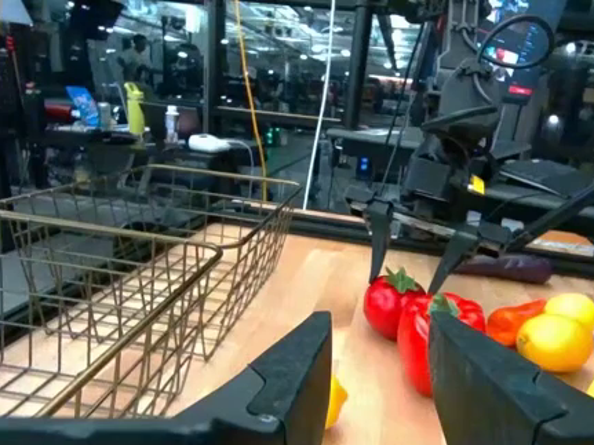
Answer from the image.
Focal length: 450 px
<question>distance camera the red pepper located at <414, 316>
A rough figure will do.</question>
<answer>38 cm</answer>
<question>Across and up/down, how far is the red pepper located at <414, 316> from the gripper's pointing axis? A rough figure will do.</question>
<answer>Right by 5 cm, then down by 13 cm</answer>
